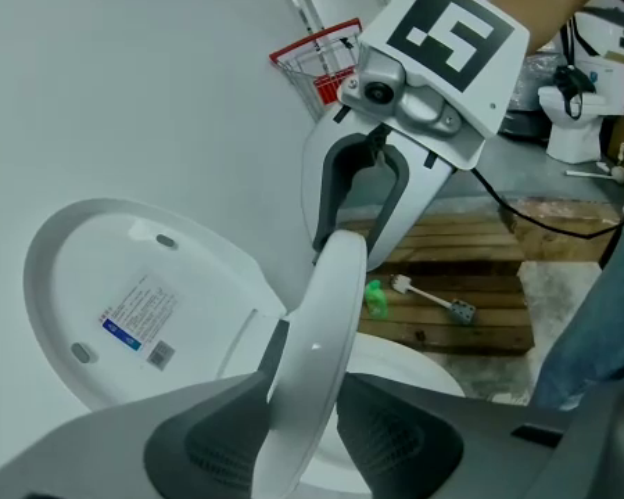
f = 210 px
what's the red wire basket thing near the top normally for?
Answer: carrying goods while shopping
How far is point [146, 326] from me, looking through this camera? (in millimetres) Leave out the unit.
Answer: 317
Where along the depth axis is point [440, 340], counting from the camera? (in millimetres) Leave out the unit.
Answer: 709
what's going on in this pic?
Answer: Two grippers are at a white toilet, one with its jaws around the raised seat, with a wooden platform and another toilet in the background.
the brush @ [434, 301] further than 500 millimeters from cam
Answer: Yes
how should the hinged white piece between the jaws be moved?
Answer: swing it slowly about its hinge
